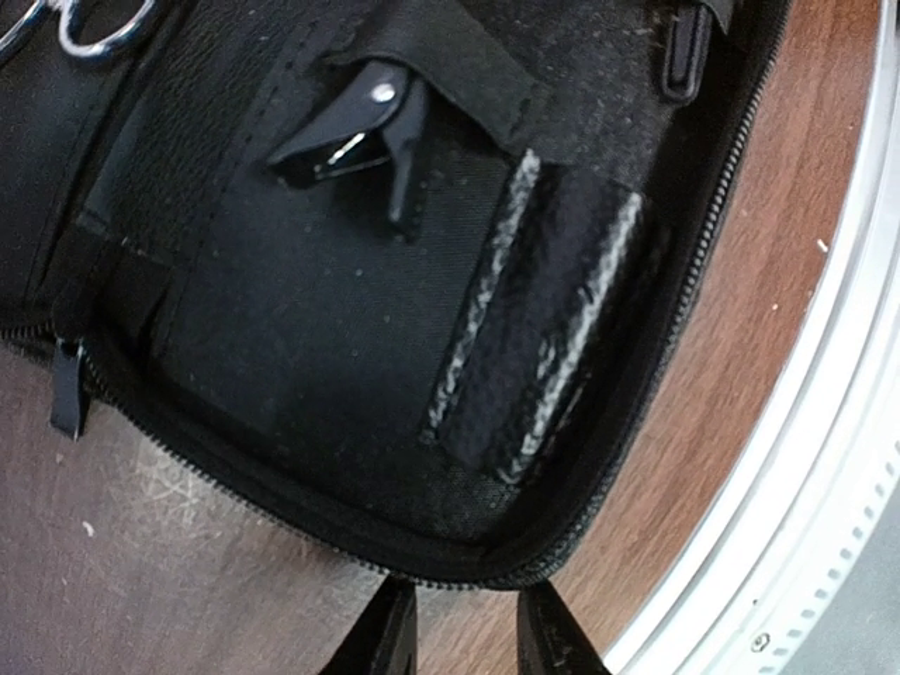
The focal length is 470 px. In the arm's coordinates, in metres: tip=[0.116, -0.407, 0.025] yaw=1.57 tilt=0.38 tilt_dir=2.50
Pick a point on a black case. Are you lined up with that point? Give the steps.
Black case: at (419, 386)
Spot straight below the gripper: (451, 558)
Offset right in the image ≈ -0.009 m
Offset up in the image ≈ 0.047 m
Image right, in the arm's axes = (cos(yaw), sin(yaw)) = (cos(1.57), sin(1.57)) = (0.001, 1.000)
Image up, in the arm's axes = (-sin(yaw), cos(yaw)) = (-1.000, 0.001)
Move = offset right × image right + offset up × image up = -0.009 × (0.001, 1.000) + 0.047 × (-1.000, 0.001) = (-0.047, -0.009) m
Goal = tip + move = (0.116, -0.407) + (-0.047, -0.009) = (0.069, -0.416) m
Length of the move = √((-0.047)² + (-0.009)²) = 0.048 m
Lined up (within 0.02 m)? 0.048 ≥ 0.02, so no
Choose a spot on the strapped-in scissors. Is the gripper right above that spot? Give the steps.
Strapped-in scissors: at (130, 35)
Spot straight below the gripper: (451, 558)
Offset right in the image ≈ -0.069 m
Offset up in the image ≈ 0.118 m
Image right, in the arm's axes = (cos(yaw), sin(yaw)) = (cos(1.57), sin(1.57)) = (0.001, 1.000)
Image up, in the arm's axes = (-sin(yaw), cos(yaw)) = (-1.000, 0.001)
Move = offset right × image right + offset up × image up = -0.069 × (0.001, 1.000) + 0.118 × (-1.000, 0.001) = (-0.118, -0.069) m
Goal = tip + move = (0.116, -0.407) + (-0.118, -0.069) = (-0.002, -0.476) m
Length of the move = √((-0.118)² + (-0.069)²) = 0.137 m
Lined up (within 0.02 m)? 0.137 ≥ 0.02, so no
